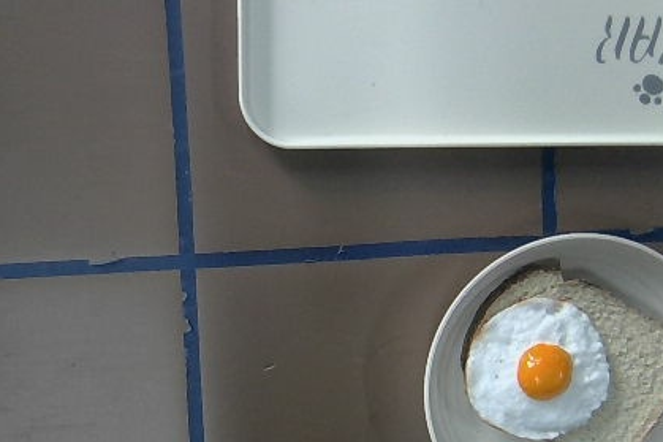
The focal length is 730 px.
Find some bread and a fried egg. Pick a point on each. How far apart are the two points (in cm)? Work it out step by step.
Bread: at (654, 360), depth ≈ 47.3 cm
Fried egg: at (537, 368), depth ≈ 45.7 cm
Difference across the image ≈ 8.3 cm
Depth difference = 47.3 − 45.7 = 1.6 cm
Distance = √(difference across the image² + depth difference²) = √(8.3² + 1.6²) = 8.5 cm
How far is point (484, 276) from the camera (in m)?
0.458
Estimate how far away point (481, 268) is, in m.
0.487
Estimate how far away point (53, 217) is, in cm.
47.8
